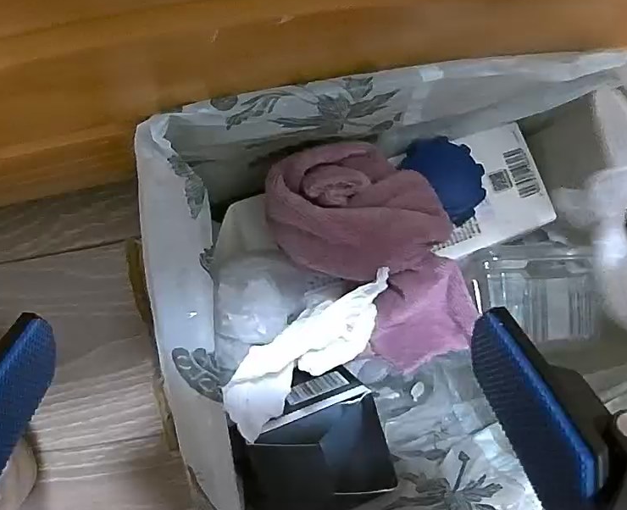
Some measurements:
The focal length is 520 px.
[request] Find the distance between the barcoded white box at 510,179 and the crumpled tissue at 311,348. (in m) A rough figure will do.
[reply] Approx. 0.17m
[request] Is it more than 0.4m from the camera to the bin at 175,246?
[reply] No
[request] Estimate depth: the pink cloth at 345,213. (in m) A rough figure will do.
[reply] Approx. 0.23m
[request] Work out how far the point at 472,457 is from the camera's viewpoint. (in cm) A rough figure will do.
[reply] Approx. 25cm
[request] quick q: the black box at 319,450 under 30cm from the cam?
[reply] Yes
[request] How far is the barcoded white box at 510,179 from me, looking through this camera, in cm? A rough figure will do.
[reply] Approx. 31cm
